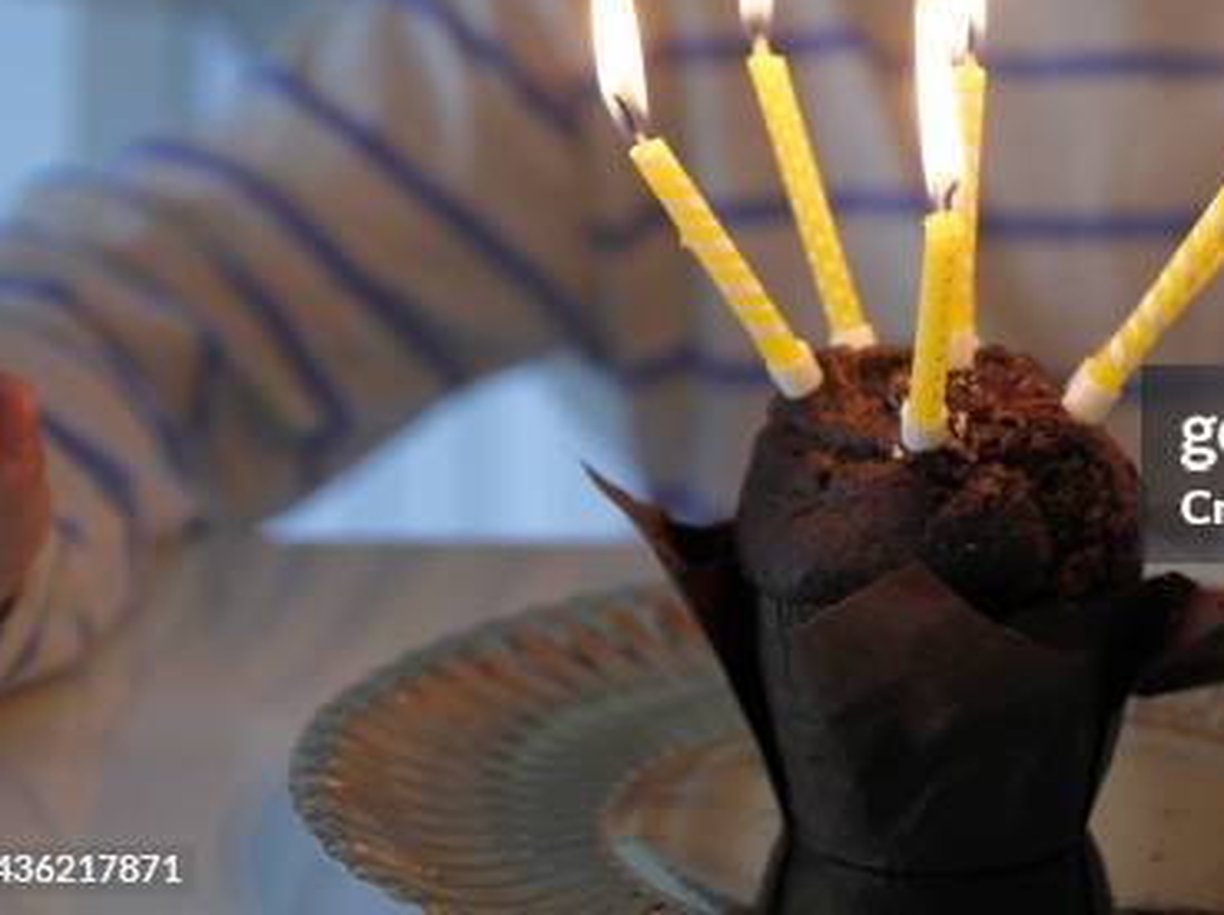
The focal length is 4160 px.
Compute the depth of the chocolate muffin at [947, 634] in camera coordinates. Close to 682 mm.
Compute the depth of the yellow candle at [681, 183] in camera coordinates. Close to 669 mm.
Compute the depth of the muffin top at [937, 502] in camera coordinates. Close to 689 mm.
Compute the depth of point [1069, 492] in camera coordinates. Close to 701 mm.
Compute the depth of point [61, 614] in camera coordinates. Close to 860 mm.
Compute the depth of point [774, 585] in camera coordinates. Close to 708 mm.
